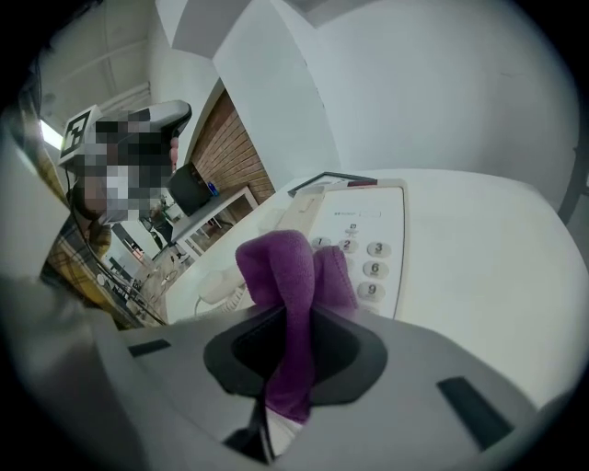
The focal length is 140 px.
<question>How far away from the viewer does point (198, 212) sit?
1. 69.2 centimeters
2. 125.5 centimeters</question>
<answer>2</answer>
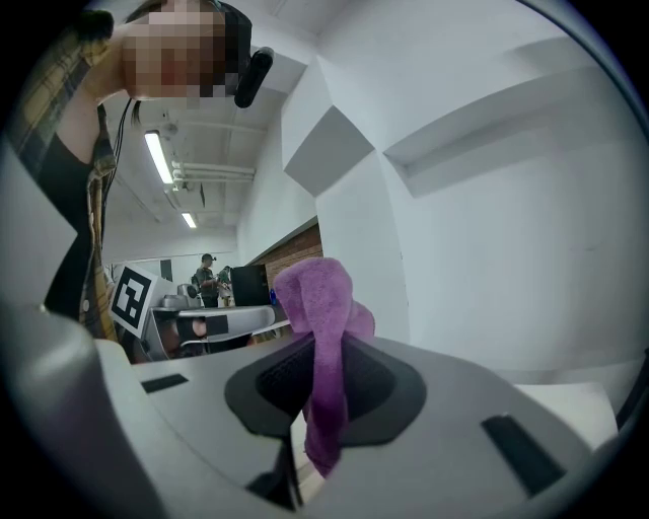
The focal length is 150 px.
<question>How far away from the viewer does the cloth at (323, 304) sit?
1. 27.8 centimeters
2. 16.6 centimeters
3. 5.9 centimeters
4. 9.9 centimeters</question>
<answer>4</answer>
